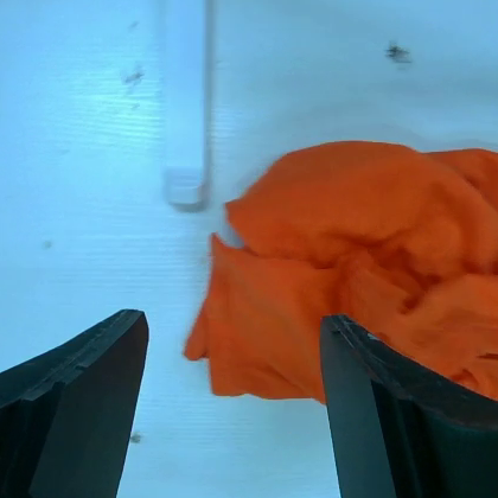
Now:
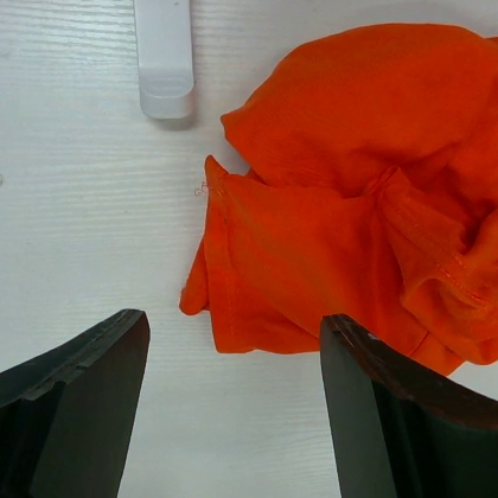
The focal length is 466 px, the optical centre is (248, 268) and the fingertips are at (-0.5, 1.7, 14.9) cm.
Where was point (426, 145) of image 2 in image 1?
[381, 231]
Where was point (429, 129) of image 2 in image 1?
[383, 219]
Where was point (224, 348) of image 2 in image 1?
[219, 390]
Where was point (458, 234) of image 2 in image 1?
[403, 300]
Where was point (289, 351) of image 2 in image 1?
[274, 397]
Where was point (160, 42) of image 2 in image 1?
[182, 146]
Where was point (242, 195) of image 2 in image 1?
[238, 263]
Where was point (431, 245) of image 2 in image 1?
[384, 308]
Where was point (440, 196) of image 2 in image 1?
[398, 271]
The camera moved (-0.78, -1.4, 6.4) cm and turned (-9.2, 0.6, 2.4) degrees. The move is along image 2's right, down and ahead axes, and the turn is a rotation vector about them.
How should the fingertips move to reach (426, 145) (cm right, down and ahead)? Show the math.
Match in image 1: (381, 231)
Lens distortion: small
Without the rotation = (381, 231) rotated by (9.2, -0.6, -2.4) degrees = (376, 149)
Shift in x = 376 − 426 = -50 px
Pixels from centre = 376 − 248 = 128 px
Depth = (focal length × move right − pixels from centre × move ahead) ÷ shift = (466 × (-0.78) − 128 × 6.4) ÷ (-50) = (-363.48 − 819.2) ÷ (-50) = -1182.68 ÷ (-50) = 23.7 cm
Right of the camera = (x − centre x) × depth ÷ focal length = (426 − 248) × 23.7 ÷ 466 = 9.1 cm
Down from the camera = (y − centre y) × depth ÷ focal length = (145 − 268) × 23.7 ÷ 466 = -6.3 cm
Offset = (right, down, depth) − fingertips = (9.1, -6.3, 23.7) − (-0.5, 1.7, 14.9) = (9.6, -8.0, 8.8) cm
Would the fingertips close on that exact spot? no
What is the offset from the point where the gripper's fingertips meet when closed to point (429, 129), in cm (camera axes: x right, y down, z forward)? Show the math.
Match in image 1: (383, 219)
Lens distortion: small
Without the rotation = (383, 219) rotated by (9.2, -0.6, -2.4) degrees = (378, 136)
Shift in x = 378 − 429 = -51 px
Pixels from centre = 378 − 248 = 130 px
Depth = (focal length × move right − pixels from centre × move ahead) ÷ shift = (466 × (-0.78) − 130 × 6.4) ÷ (-51) = (-363.48 − 832) ÷ (-51) = -1195.48 ÷ (-51) = 23.4 cm
Right of the camera = (x − centre x) × depth ÷ focal length = (429 − 248) × 23.4 ÷ 466 = 9.1 cm
Down from the camera = (y − centre y) × depth ÷ focal length = (129 − 268) × 23.4 ÷ 466 = -7.0 cm
Offset = (right, down, depth) − fingertips = (9.1, -7.0, 23.4) − (-0.5, 1.7, 14.9) = (9.6, -8.7, 8.5) cm
Would the fingertips close on that exact spot? no
